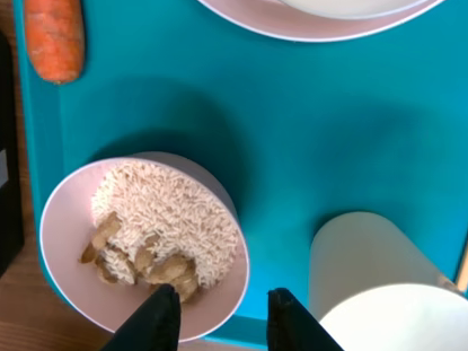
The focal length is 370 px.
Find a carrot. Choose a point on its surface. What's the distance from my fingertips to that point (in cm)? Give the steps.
Where the fingertips would meet: at (220, 303), depth ≈ 9.5 cm
Carrot: at (54, 18), depth ≈ 18.2 cm
Ahead = object depth − fingertip depth = 18.2 − 9.5 = 8.7 cm
Right of the fingertips ≈ -8.4 cm
Down from the fingertips ≈ -11.1 cm
Straight-line distance = √(ahead² + right² + down²) = √(8.7² + (-8.4)² + (-11.1)²) = 16.4 cm
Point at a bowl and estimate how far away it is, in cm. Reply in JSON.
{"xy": [106, 303], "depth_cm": 23.0}
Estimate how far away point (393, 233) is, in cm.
19.7
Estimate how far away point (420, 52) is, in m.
0.188
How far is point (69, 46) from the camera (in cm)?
18.9
